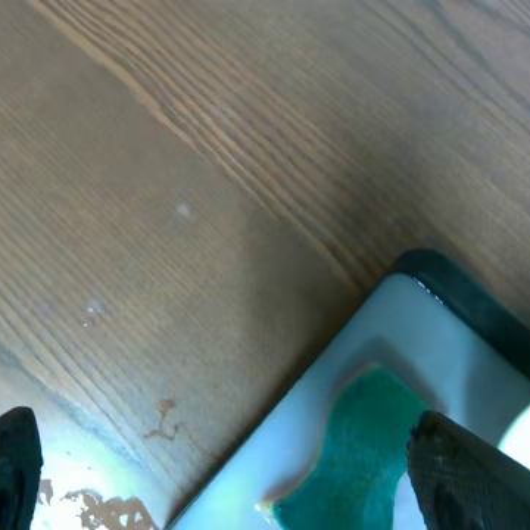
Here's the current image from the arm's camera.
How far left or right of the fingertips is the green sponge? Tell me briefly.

Something like 6.8 centimeters to the right.

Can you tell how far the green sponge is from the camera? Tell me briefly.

Around 27.5 centimeters.

